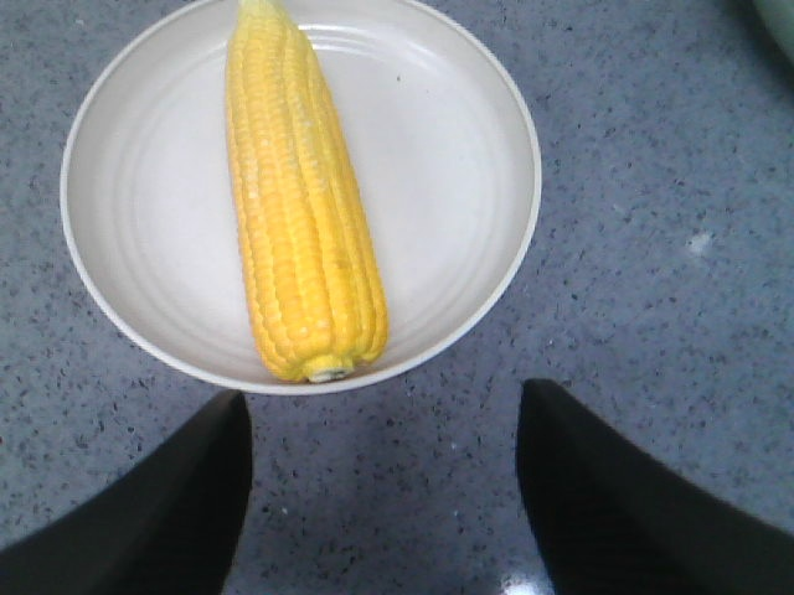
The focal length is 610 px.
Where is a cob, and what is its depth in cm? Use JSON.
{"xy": [315, 300], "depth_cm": 20.1}
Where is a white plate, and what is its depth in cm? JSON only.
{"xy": [439, 130], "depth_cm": 28.4}
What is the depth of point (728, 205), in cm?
27.8
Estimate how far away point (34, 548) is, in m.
0.068
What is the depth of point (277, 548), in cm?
21.8
